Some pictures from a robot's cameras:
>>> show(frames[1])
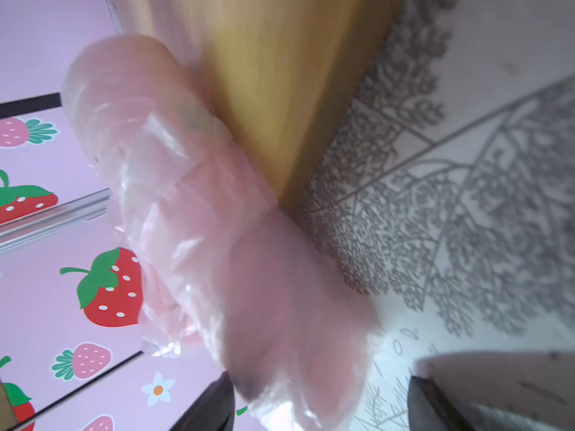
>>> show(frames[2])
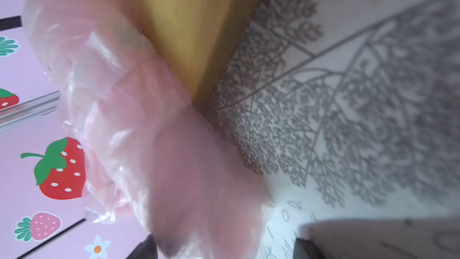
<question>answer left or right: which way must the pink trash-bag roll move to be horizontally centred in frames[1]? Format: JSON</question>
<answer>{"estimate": "right"}</answer>
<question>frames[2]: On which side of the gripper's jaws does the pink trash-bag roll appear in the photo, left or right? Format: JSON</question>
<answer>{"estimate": "left"}</answer>
